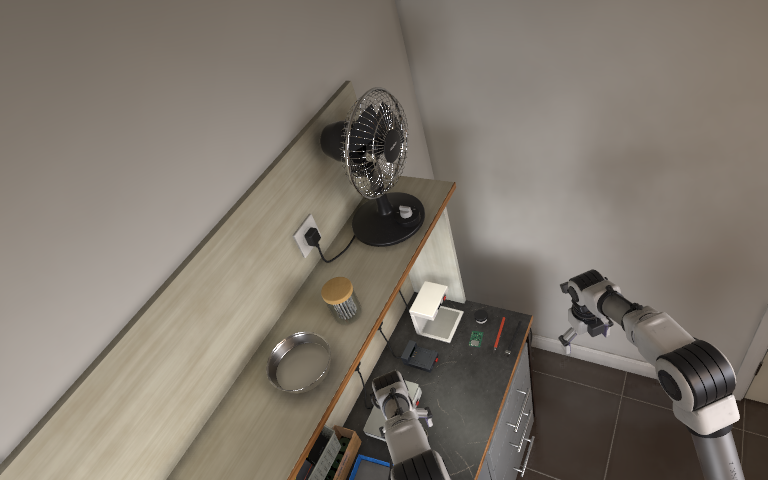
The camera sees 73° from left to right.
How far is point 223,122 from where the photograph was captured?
1060 millimetres

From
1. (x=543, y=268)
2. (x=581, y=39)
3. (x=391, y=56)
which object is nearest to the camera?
(x=581, y=39)

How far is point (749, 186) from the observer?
1.48m

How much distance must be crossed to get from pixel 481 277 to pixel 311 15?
1470 millimetres

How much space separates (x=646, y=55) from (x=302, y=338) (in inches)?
44.91

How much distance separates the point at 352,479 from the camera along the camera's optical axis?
1.54 metres

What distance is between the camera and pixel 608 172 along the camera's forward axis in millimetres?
1659

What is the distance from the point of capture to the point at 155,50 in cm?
90.1

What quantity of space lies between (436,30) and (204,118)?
33.60 inches

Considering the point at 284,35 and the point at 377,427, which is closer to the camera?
the point at 284,35

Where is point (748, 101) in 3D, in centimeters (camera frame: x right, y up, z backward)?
(93.4, 35.5, -132.1)

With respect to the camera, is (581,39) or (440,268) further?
(440,268)

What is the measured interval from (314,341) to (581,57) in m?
1.05

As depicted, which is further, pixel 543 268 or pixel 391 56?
pixel 543 268

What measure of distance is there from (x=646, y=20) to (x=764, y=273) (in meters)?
0.95

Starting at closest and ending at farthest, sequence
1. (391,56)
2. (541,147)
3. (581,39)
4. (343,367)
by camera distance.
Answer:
1. (343,367)
2. (581,39)
3. (391,56)
4. (541,147)

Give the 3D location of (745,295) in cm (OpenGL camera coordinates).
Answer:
(124.1, -19.0, -176.8)

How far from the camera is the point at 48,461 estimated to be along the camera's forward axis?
32.90 inches

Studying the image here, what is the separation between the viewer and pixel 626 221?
5.801ft

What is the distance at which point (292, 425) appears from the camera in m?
1.08

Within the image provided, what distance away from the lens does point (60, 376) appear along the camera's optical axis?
2.789 feet

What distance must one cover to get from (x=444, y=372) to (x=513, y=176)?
73.1 centimetres

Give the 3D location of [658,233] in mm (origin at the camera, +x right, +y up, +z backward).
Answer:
(929, 22, -1744)
